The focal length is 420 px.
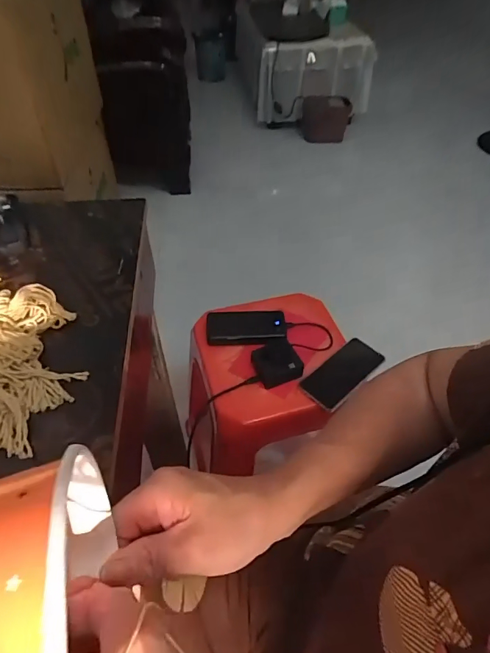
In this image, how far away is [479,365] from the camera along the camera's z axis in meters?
0.320

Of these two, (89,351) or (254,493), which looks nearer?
(254,493)

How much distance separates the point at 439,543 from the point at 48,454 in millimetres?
267

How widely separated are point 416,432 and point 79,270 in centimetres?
36.6

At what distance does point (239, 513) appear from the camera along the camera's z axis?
0.258 metres

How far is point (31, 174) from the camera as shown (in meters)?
1.145

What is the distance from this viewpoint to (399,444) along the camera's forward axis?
35.3 centimetres

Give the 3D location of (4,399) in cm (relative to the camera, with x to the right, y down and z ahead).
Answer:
(-18.3, 5.6, 32.1)

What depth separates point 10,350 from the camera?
0.345 m

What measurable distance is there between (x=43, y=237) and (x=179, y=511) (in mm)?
359

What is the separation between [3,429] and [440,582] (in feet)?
1.014

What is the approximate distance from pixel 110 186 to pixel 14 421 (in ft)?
4.848

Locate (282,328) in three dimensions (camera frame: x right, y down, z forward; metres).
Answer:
(0.076, 0.004, 0.852)

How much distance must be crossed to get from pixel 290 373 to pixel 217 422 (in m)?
0.158

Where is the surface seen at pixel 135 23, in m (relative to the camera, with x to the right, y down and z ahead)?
(-0.534, -1.475, 2.053)

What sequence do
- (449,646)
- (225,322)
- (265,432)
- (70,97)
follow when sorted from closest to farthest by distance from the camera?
(449,646)
(265,432)
(225,322)
(70,97)

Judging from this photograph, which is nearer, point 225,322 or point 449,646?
point 449,646

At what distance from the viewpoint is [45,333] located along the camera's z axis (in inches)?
15.13

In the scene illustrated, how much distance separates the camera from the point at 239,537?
253mm

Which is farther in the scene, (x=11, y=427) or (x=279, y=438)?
(x=279, y=438)

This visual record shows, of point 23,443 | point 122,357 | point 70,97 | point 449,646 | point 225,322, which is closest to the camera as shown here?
point 449,646

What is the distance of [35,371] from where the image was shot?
347 millimetres

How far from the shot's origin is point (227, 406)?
0.744m
